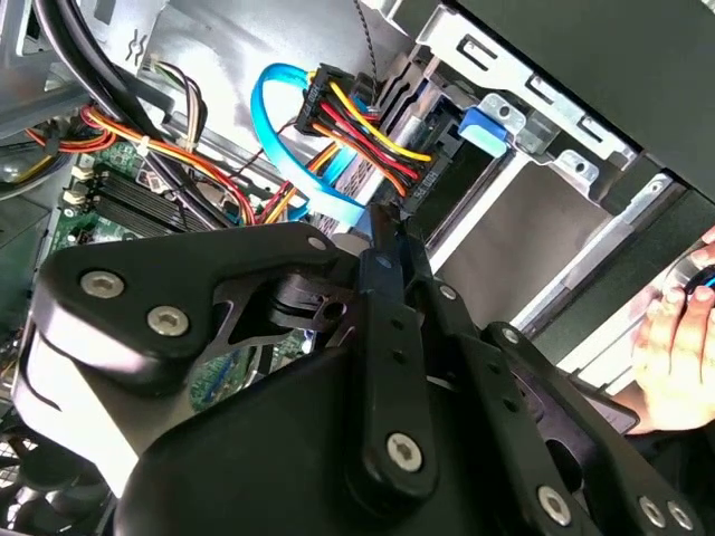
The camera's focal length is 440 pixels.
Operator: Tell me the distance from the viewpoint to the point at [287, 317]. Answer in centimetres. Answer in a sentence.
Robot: The point at [287, 317] lies at roughly 10.9 cm from the camera.
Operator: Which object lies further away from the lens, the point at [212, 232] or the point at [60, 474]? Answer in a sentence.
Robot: Checking the point at [212, 232] against the point at [60, 474], the farther from the camera turns out to be the point at [60, 474].
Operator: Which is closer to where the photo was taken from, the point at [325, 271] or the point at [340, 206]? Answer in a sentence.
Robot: Of the point at [340, 206] and the point at [325, 271], the one nearer the lens is the point at [325, 271].
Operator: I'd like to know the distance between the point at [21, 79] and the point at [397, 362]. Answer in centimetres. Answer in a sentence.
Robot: The estimated distance from the point at [397, 362] to the point at [21, 79] is 21.9 cm.
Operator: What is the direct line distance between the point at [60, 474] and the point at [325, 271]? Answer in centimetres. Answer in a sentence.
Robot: The real-world distance between the point at [60, 474] and the point at [325, 271] is approximately 31.6 cm.
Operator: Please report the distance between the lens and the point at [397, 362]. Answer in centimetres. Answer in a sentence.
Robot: The point at [397, 362] sits 8.2 cm from the camera.
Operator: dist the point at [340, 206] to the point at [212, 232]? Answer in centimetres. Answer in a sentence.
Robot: A string stretched from the point at [340, 206] to the point at [212, 232] would measure 7.2 cm.
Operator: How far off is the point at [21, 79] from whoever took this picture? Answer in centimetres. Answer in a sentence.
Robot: The camera is separated from the point at [21, 79] by 19.6 cm.
